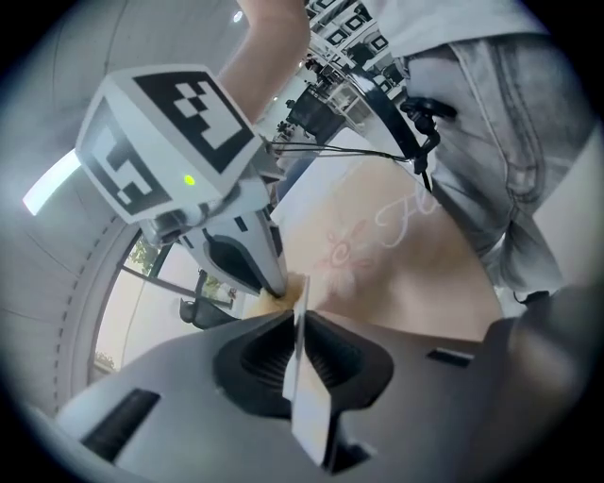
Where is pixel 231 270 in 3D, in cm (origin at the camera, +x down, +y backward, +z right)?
(3.2, -14.0, -7.2)

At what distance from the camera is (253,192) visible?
9.7cm

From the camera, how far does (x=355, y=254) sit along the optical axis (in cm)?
19.1

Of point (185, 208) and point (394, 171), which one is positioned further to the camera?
point (394, 171)

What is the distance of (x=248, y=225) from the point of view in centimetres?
11.1

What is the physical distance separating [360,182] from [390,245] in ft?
0.453

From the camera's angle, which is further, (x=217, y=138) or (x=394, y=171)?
(x=394, y=171)

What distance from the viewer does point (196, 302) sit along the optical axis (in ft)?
3.541

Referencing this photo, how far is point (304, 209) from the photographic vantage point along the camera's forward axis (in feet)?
1.222

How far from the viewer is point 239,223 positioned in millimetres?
111

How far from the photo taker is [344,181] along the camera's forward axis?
0.273 m

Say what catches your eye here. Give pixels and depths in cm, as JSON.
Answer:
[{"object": "scrubber", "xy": [279, 302], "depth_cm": 14.8}]

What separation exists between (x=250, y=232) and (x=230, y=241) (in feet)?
0.072

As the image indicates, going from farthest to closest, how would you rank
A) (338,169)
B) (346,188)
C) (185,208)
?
(338,169) → (346,188) → (185,208)

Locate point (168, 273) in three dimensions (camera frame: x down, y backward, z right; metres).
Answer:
(0.556, -1.855, -2.200)

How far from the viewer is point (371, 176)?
0.217 metres

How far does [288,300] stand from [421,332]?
0.137m

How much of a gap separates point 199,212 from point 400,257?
193 millimetres
